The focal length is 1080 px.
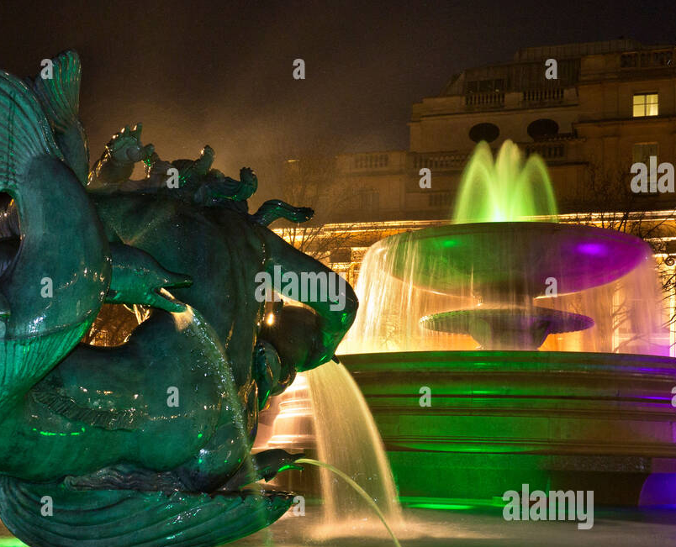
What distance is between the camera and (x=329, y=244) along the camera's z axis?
108ft

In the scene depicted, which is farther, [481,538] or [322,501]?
[322,501]

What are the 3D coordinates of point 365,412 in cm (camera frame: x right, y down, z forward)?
(26, 133, 1030)

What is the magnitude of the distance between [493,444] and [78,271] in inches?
300

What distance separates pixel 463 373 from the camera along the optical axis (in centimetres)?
1134

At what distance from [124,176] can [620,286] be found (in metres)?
18.9

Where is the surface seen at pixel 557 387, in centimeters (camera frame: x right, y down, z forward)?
(226, 118, 1116)

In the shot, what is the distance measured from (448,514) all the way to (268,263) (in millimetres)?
5132

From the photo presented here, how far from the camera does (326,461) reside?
10711 mm

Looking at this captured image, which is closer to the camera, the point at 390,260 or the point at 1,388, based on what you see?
the point at 1,388

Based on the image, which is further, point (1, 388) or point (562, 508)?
point (562, 508)

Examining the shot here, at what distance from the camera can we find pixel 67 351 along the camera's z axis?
4139 millimetres

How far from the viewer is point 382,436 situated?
11645 mm

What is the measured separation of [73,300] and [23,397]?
1.62ft

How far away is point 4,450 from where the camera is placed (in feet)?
13.9

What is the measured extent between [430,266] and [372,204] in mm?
38090

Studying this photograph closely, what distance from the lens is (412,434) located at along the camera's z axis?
11.4m

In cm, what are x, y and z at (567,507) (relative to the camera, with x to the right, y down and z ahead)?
(224, 228, 1049)

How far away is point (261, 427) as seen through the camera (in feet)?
64.7

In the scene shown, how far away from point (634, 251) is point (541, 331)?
1.68 m

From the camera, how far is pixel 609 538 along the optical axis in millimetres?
7815

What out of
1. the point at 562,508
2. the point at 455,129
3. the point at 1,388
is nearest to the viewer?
the point at 1,388

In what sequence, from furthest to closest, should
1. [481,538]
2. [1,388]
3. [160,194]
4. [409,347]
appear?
[409,347]
[481,538]
[160,194]
[1,388]
